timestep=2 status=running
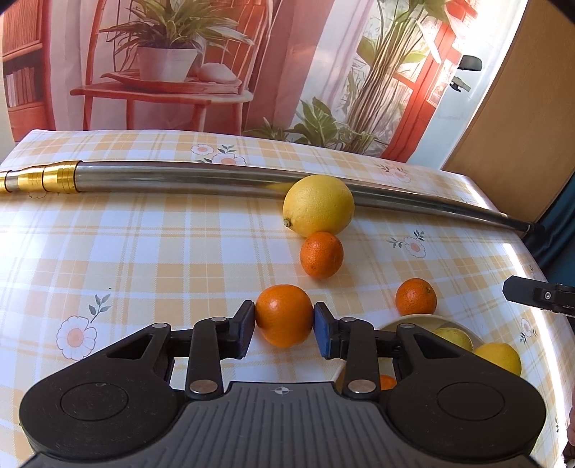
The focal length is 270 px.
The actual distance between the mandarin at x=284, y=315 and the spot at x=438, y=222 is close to 29 centimeters.
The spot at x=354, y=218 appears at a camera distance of 28 centimeters.
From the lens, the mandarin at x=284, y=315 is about 14 centimeters away.
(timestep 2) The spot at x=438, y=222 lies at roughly 33 centimeters from the camera.
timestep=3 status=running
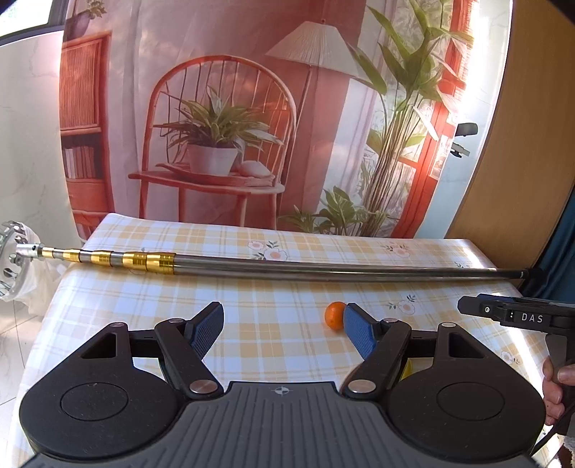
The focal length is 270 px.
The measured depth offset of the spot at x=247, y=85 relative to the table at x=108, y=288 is 28 centimeters.
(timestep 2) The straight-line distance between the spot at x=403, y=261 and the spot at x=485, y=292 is 13 centimeters.
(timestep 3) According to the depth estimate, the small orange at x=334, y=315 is 32 centimeters from the camera.
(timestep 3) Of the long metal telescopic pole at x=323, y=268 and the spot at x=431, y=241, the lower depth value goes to the long metal telescopic pole at x=323, y=268.
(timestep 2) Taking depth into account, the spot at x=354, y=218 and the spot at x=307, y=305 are 16 centimeters apart.
